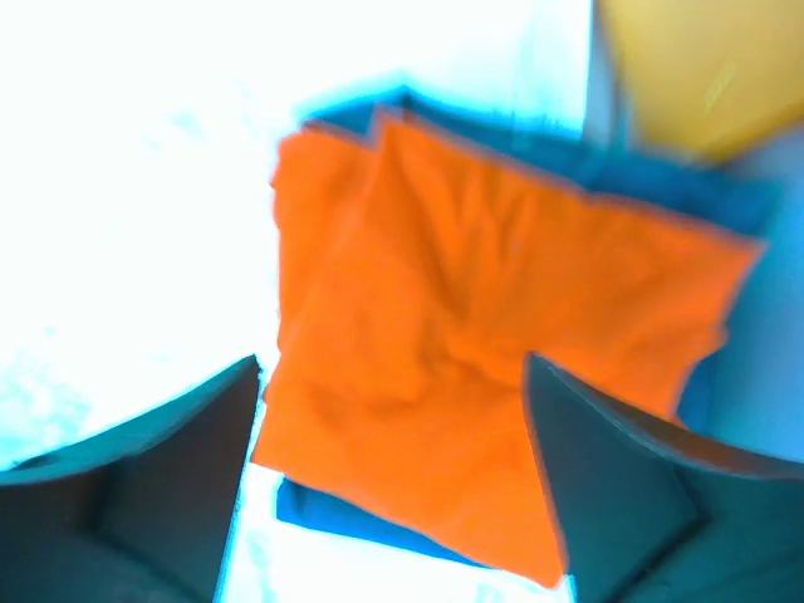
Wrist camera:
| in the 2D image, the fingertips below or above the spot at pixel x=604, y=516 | above |
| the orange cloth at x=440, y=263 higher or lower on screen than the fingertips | higher |
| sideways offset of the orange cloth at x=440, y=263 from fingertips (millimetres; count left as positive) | -22 |
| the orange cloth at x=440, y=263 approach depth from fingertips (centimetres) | 8.9 |
